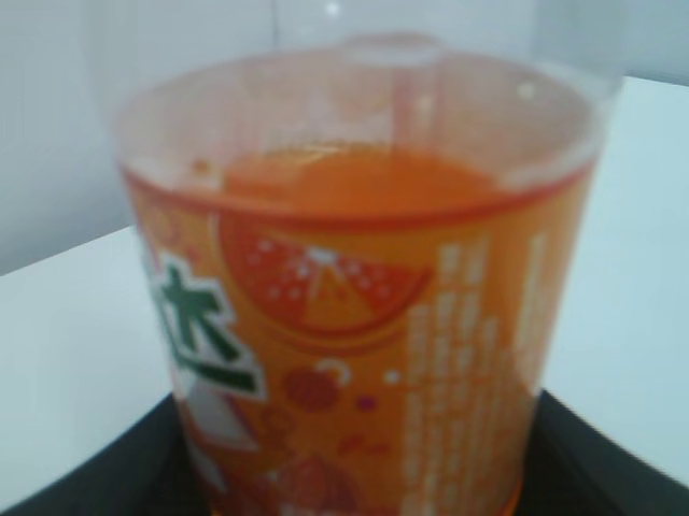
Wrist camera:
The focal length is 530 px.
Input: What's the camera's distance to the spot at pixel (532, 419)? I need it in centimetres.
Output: ~9.1 cm.
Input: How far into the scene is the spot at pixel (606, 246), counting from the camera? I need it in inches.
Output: ~13.0 in.
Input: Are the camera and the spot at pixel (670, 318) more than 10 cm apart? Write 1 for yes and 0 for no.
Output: 1
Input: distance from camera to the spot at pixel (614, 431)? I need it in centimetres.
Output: ~21.8 cm.
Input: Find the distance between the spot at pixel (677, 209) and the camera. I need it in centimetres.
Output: ~36.5 cm.
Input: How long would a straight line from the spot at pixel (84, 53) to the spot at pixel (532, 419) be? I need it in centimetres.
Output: ~37.0 cm.
